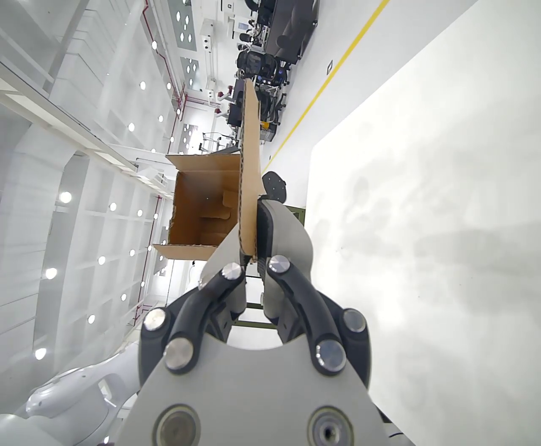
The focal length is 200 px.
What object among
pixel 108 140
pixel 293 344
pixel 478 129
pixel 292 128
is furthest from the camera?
pixel 108 140

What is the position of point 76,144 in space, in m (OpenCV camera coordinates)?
(-3.622, -1.281, 3.678)

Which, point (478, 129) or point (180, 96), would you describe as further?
point (180, 96)

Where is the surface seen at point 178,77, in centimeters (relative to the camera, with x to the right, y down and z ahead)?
(-267.5, -419.8, 615.8)

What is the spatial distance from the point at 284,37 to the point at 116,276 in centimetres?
609.7

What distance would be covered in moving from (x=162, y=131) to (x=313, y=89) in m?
5.46

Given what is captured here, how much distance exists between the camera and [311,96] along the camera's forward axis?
2.27 meters

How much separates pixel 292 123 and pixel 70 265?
4.80 meters

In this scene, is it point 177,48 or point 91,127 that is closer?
point 91,127

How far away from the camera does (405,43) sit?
1.04 meters

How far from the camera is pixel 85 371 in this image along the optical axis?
336mm

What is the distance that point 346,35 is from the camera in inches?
65.60

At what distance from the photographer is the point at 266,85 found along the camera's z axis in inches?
137.58

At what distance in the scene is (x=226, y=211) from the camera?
212 millimetres

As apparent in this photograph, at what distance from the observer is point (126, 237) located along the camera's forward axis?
17.250ft

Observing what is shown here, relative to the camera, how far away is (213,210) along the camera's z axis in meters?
0.21

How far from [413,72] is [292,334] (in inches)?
18.68

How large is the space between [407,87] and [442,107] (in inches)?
3.93

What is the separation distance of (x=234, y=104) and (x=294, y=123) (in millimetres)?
1213

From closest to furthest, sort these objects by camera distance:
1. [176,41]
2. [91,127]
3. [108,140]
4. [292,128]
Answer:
[292,128]
[91,127]
[108,140]
[176,41]

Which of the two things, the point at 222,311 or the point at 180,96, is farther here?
the point at 180,96

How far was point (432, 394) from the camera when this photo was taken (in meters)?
0.22

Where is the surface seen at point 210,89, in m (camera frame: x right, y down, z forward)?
(-1.623, -3.691, 6.001)
